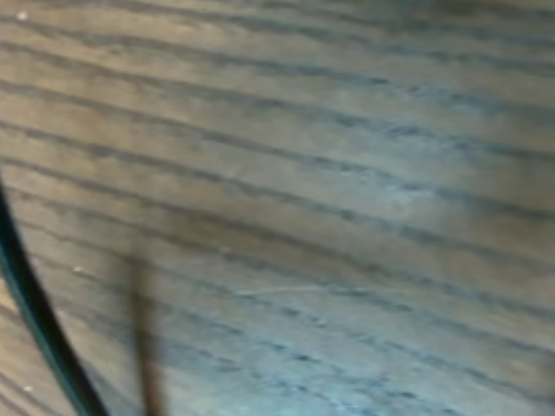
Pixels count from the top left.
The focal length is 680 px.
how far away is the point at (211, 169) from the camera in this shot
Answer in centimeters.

About 12.3 centimeters

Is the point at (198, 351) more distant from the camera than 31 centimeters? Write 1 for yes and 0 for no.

0

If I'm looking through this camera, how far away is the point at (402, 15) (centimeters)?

About 10.8 centimeters

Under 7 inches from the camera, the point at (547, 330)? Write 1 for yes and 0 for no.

1

